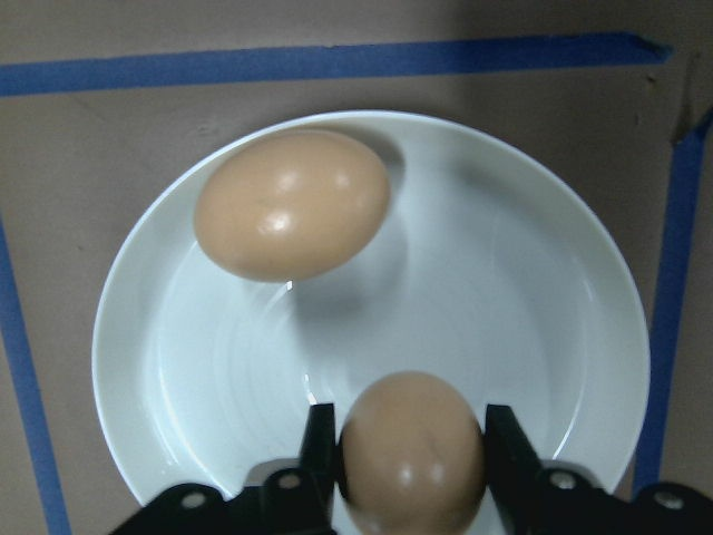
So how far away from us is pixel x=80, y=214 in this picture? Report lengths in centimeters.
18 centimeters

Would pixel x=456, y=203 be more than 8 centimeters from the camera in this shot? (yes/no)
yes

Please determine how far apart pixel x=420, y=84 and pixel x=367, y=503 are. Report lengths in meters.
0.12 meters

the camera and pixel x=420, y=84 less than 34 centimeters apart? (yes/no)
yes

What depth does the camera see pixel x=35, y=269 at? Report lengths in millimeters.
185 millimeters

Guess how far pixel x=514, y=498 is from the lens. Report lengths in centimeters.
12 centimeters

